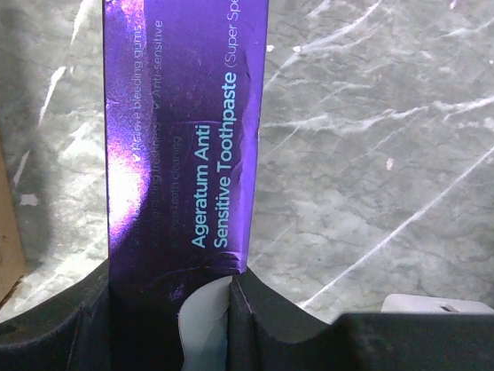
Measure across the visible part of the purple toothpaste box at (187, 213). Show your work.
Physical span: about 3.9 cm
Edges: (108, 213), (251, 213)
Apparent span = 251 - 108 = 143 px
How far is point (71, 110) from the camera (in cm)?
17.3
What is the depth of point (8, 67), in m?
0.17
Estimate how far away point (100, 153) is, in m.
0.18
